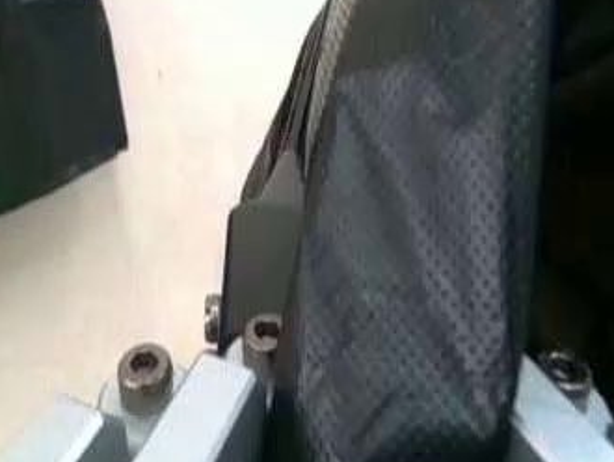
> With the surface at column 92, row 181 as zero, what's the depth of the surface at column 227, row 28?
The extra depth of the surface at column 227, row 28 over the surface at column 92, row 181 is 8.8 cm.
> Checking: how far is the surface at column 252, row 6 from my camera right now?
The distance from the camera to the surface at column 252, row 6 is 65.9 cm.
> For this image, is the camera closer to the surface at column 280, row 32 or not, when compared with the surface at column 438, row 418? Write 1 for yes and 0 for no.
0
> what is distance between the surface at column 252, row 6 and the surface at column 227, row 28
Straight-line distance, the surface at column 252, row 6 to the surface at column 227, row 28: 3.9 cm.
